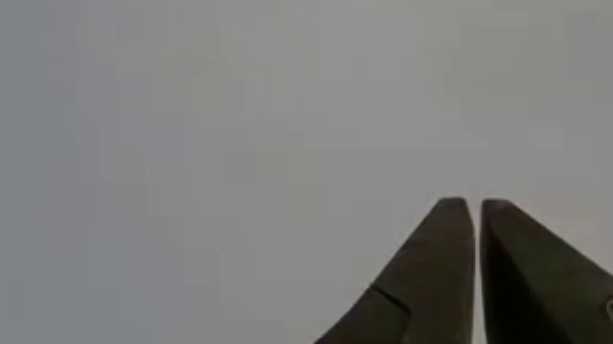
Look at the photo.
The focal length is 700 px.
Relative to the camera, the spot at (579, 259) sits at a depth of 8.1 cm.
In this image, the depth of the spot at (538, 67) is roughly 32.1 cm.
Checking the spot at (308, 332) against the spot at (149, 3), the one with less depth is the spot at (308, 332).
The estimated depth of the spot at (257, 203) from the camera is 27.4 cm.
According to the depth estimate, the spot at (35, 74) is 31.3 cm from the camera.
